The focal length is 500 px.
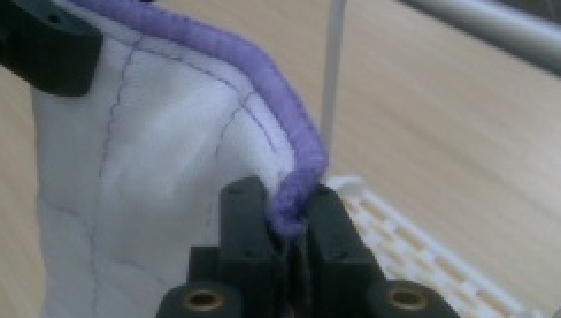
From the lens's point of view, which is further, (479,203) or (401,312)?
(479,203)

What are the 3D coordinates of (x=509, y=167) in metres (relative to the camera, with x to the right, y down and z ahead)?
(0.178, 0.007, 0.413)

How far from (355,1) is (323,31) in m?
0.072

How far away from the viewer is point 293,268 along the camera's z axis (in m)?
0.090

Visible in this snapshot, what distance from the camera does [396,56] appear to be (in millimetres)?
513

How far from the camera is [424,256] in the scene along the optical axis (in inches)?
13.24

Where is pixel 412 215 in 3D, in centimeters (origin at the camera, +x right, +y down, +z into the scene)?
(9.5, 4.2, 37.6)

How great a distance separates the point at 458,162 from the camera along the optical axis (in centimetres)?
41.6

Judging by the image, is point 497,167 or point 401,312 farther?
point 497,167

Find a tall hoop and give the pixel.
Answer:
[477,17]

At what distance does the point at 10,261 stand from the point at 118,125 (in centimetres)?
27.1

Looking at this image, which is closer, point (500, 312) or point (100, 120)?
point (100, 120)

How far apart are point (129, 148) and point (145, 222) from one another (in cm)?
2.0

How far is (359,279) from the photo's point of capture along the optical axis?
0.246 ft

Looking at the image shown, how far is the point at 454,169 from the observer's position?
1.345 ft

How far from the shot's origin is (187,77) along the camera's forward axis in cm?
11.5

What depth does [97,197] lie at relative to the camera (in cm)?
13.7
